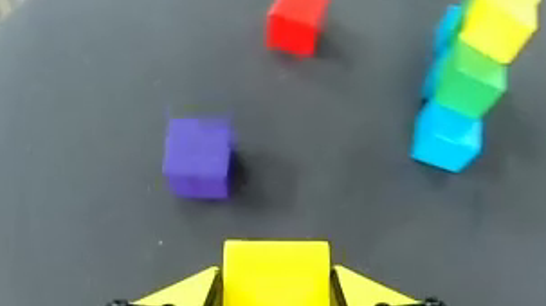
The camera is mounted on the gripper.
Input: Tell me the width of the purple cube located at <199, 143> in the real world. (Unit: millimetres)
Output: ~31 millimetres
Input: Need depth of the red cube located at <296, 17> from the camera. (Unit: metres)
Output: ~0.220 metres
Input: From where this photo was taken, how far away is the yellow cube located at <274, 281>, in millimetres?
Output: ~107 millimetres
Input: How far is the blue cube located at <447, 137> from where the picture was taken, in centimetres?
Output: ~19.1 centimetres
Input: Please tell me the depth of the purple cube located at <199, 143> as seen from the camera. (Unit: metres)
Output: ~0.172 metres
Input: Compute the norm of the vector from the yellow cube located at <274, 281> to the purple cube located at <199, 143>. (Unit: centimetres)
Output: ~8.5 centimetres
